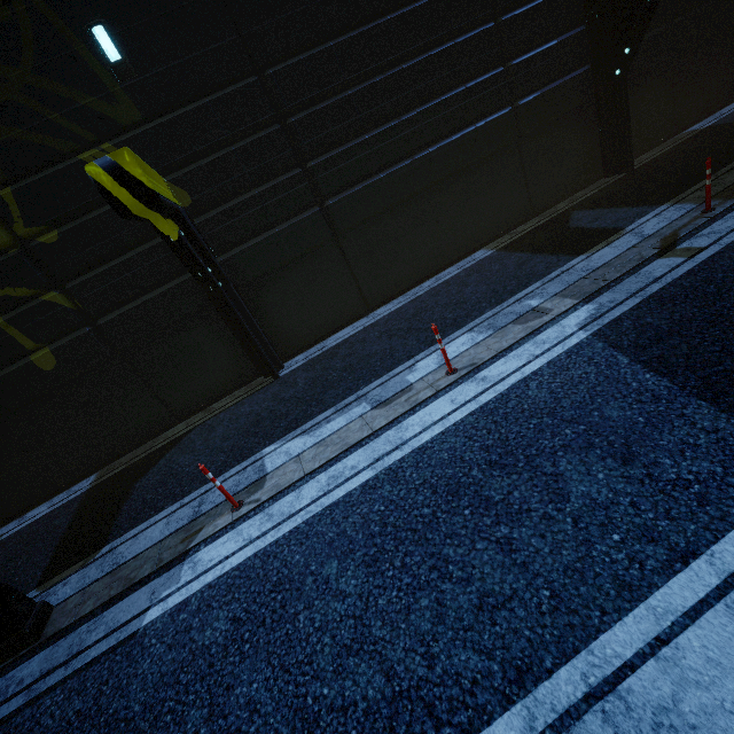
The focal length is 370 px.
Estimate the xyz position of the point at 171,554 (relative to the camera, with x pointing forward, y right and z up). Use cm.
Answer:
(547, -291, -279)

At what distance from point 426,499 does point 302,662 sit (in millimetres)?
2005

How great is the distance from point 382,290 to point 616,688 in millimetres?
9262

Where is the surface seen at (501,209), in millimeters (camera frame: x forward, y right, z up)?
(10992, 4036, 4723)

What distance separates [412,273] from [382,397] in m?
5.30

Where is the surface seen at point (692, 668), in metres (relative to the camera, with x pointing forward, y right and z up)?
(2.40, 2.12, -1.97)

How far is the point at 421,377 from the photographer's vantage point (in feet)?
21.8

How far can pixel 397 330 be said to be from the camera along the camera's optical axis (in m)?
8.70

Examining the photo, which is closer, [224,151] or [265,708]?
[265,708]

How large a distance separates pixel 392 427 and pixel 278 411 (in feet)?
10.2

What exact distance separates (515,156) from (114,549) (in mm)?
13300

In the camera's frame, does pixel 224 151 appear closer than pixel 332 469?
No

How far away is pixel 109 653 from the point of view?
14.7 feet

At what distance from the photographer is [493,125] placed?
32.4ft

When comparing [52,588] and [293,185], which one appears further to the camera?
[293,185]

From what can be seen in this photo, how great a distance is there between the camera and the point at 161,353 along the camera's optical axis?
9.11 meters

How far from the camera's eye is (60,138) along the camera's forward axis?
7.23 meters

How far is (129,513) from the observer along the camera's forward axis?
276 inches

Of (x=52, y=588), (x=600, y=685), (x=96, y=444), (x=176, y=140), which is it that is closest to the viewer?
(x=600, y=685)

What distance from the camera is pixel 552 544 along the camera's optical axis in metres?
3.38

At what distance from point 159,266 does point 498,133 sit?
936 centimetres

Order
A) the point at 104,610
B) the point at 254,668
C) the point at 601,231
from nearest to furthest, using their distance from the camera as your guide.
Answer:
1. the point at 254,668
2. the point at 104,610
3. the point at 601,231

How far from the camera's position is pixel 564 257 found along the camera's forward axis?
321 inches
